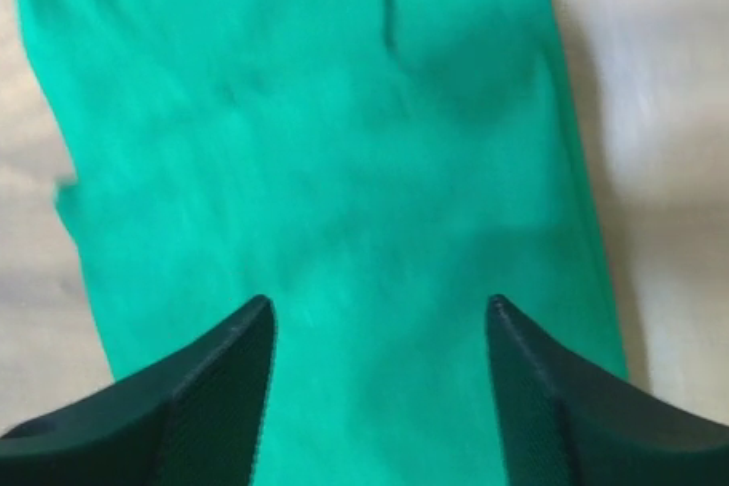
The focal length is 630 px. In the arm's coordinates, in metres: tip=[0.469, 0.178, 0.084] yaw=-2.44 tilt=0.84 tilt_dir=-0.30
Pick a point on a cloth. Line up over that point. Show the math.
Cloth: at (293, 43)
Going straight down, the gripper lands at: (485, 255)
Offset right in the image ≈ -0.075 m
Offset up in the image ≈ 0.070 m
Image right, in the arm's axes = (cos(yaw), sin(yaw)) = (cos(-2.44), sin(-2.44)) = (-0.764, -0.645)
Image up, in the arm's axes = (-sin(yaw), cos(yaw)) = (0.645, -0.764)
Move = offset right · image right + offset up · image up = -0.075 · (-0.764, -0.645) + 0.070 · (0.645, -0.764) = (0.102, -0.005) m
Goal = tip + move = (0.469, 0.178) + (0.102, -0.005) = (0.571, 0.173) m
Distance to move = √(0.102² + (-0.005)²) = 0.102 m
Already lined up (within 0.02 m)? 0.102 ≥ 0.02, so no
